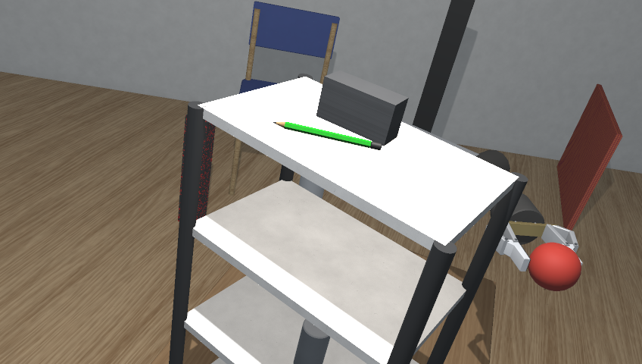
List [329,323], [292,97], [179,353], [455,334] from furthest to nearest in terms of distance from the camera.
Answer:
[179,353] > [455,334] > [292,97] > [329,323]

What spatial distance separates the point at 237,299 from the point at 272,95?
34.8cm

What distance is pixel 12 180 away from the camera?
7.913 feet

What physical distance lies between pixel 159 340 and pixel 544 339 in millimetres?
1526

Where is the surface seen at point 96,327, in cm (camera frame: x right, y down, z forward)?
(-76.2, 49.5, 181.8)

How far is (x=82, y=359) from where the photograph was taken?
170.3 centimetres

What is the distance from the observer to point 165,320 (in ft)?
6.246

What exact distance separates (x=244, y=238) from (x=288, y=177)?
0.560 feet

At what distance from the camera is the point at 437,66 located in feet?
7.804

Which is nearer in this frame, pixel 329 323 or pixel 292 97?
pixel 329 323

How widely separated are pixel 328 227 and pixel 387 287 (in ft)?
0.441

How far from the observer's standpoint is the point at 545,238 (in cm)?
86.5

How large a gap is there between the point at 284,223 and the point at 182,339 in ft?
0.812

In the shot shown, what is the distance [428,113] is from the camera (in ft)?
8.161

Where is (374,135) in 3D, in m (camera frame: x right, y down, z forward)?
(0.063, -0.055, 0.631)

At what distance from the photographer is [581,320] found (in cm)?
235.8

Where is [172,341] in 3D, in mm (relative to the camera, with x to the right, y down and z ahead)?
(-225, 242, 815)

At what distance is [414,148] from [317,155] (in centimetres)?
13.2

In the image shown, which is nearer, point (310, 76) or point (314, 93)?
point (314, 93)

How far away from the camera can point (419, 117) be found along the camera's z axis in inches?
98.83

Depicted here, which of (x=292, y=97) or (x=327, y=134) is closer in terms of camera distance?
(x=327, y=134)

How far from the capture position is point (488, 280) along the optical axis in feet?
4.383

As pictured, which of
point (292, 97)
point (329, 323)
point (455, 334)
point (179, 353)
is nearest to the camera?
point (329, 323)
